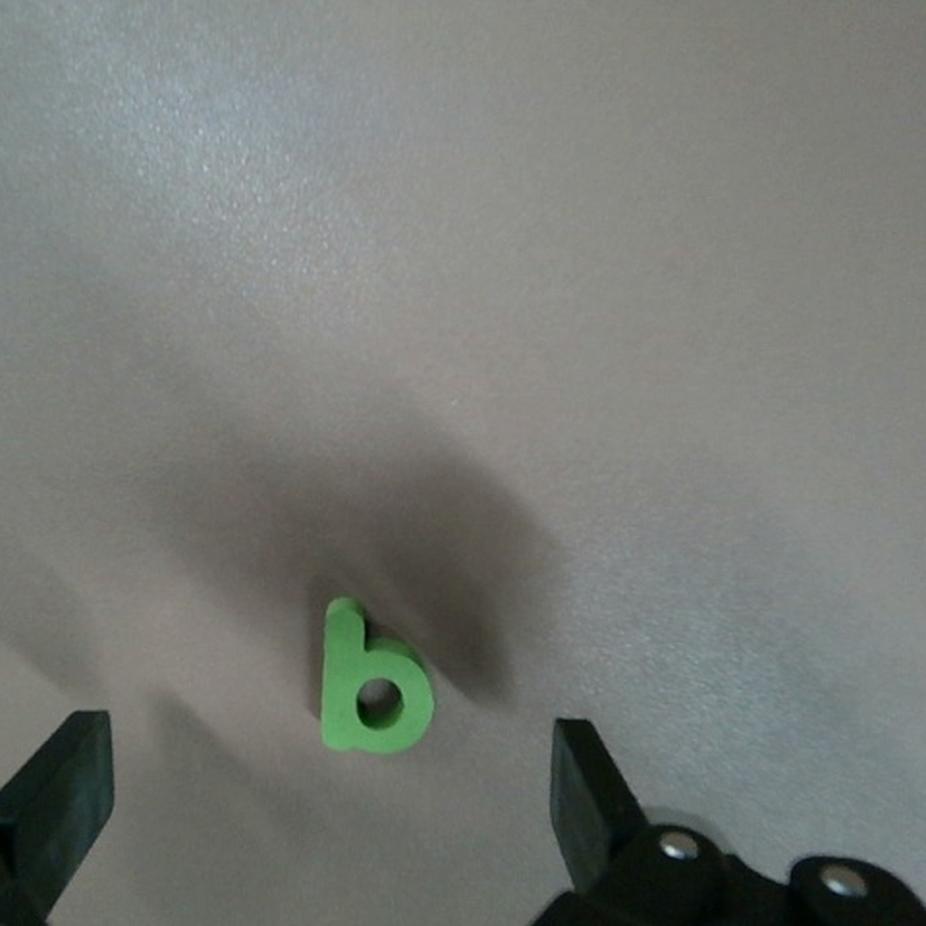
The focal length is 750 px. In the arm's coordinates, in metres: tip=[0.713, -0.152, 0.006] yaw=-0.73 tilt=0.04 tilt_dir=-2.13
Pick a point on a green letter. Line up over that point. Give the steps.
Green letter: pixel (355, 660)
Where the gripper would land: (333, 752)
Offset right in the picture ≈ 0.006 m
Offset up in the picture ≈ 0.022 m
Picture right, in the arm's axes = (cos(yaw), sin(yaw)) = (cos(-0.73), sin(-0.73)) = (0.745, -0.667)
Picture up, in the arm's axes = (-sin(yaw), cos(yaw)) = (0.667, 0.745)
Move = offset right × picture right + offset up × picture up = 0.006 × (0.745, -0.667) + 0.022 × (0.667, 0.745) = (0.019, 0.012) m
New position = tip + move = (0.713, -0.152) + (0.019, 0.012) = (0.732, -0.140) m
Distance to move = √(0.019² + 0.012²) = 0.022 m
Lined up before moving (within 0.02 m)? 0.022 ≥ 0.02, so no
